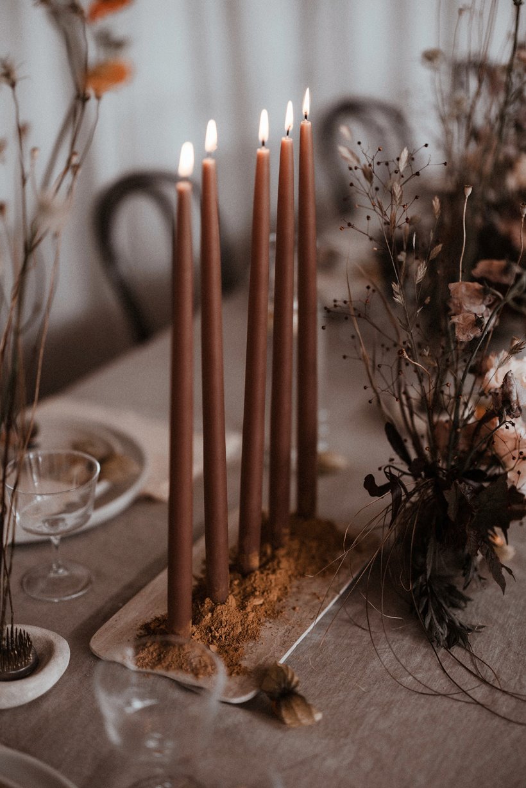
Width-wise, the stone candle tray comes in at 12 centimeters.
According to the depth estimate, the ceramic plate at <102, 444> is 102 centimeters from the camera.
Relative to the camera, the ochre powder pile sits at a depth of 78 centimeters.
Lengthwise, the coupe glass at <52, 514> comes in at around 11 centimeters.
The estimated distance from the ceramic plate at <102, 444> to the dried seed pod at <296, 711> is 39 centimeters.
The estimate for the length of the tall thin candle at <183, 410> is 30 centimeters.
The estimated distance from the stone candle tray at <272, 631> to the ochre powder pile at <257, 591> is 4 centimeters.
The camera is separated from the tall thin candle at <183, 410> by 68 centimeters.
